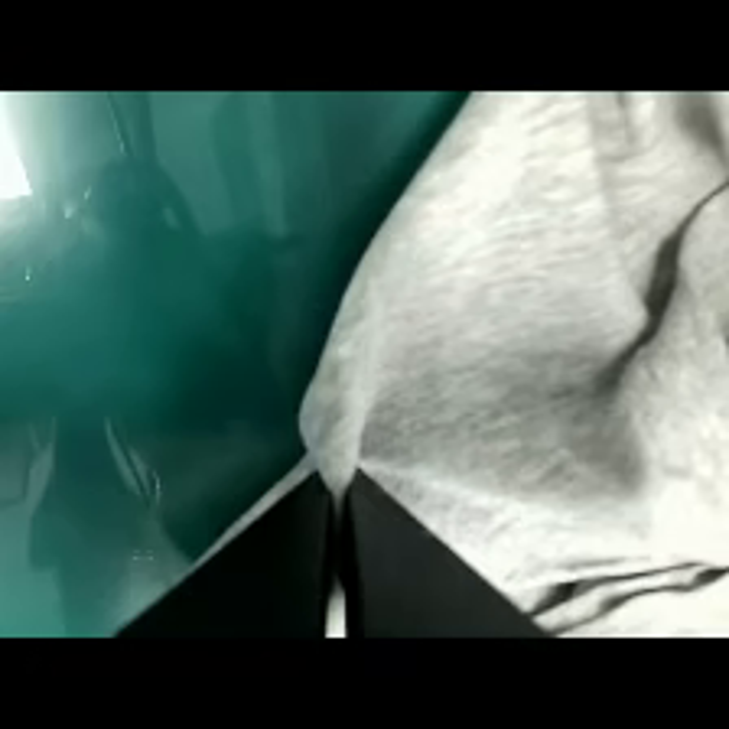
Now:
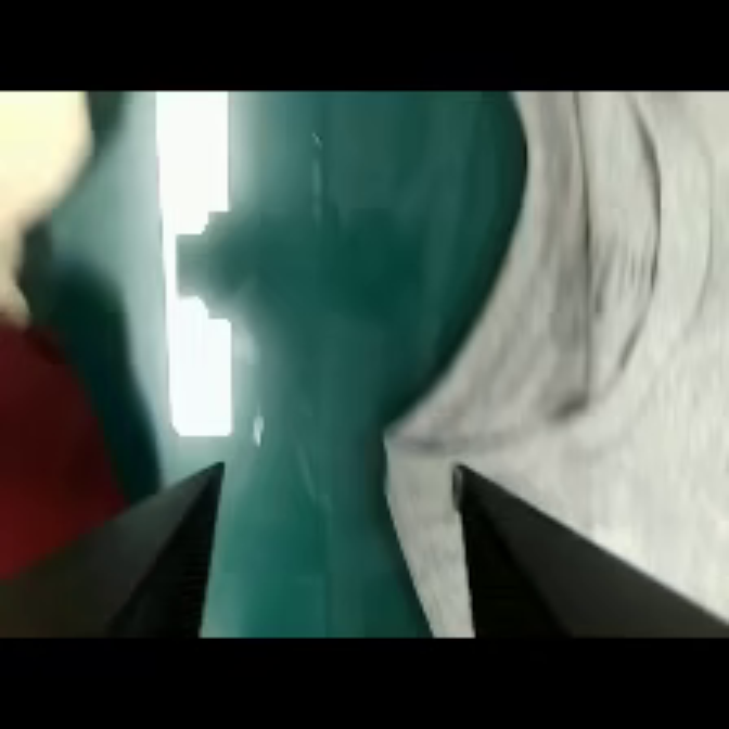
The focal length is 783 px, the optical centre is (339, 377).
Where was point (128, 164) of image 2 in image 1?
out of view
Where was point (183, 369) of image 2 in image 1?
out of view
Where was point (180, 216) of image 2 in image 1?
out of view
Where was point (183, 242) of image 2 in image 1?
out of view
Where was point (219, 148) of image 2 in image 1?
out of view
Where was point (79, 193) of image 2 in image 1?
out of view
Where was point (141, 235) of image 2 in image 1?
out of view
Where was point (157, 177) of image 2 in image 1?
out of view
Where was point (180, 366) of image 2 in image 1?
out of view
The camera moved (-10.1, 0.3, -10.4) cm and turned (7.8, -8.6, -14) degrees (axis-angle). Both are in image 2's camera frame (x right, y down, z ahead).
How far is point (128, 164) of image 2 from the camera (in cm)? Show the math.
Same point in image 1: out of view, so can't triangulate
Depth by eye ≈ 26.8 cm
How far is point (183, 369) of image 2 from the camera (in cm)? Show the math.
Same point in image 1: out of view, so can't triangulate
Depth by eye ≈ 29.0 cm
